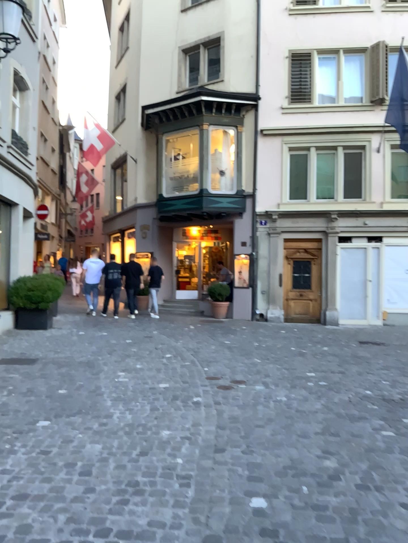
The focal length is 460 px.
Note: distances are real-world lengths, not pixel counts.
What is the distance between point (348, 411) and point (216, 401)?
1289 mm

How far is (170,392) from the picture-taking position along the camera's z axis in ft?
16.4

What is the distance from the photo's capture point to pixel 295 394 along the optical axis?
4.95 m

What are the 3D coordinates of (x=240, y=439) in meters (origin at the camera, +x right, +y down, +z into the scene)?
(0.29, 1.36, 3.60)

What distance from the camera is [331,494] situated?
267 cm

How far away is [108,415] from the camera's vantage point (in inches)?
161

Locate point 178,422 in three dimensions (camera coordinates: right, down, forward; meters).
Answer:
(-0.21, 1.37, 3.99)

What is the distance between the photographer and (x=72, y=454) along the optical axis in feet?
10.5

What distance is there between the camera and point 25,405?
4340 millimetres

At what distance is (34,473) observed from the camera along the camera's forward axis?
2.90m

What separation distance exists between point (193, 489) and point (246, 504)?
34cm

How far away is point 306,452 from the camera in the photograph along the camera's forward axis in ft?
10.9

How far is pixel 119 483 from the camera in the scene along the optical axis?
109 inches

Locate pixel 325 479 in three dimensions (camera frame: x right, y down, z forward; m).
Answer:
(0.76, 1.34, 2.87)
